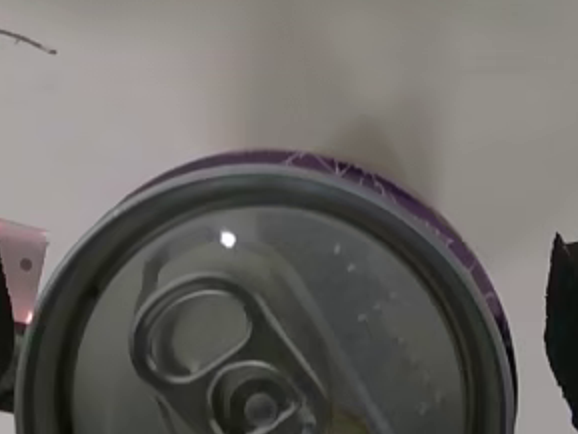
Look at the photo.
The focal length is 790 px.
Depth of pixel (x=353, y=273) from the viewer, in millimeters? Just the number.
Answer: 138
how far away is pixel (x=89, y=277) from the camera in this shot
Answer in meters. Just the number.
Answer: 0.146
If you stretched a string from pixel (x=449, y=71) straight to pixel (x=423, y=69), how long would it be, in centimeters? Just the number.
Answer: 0.8
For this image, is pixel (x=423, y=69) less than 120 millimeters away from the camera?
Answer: Nope
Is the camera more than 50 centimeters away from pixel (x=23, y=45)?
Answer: Nope
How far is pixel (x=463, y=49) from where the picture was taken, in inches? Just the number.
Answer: 9.0
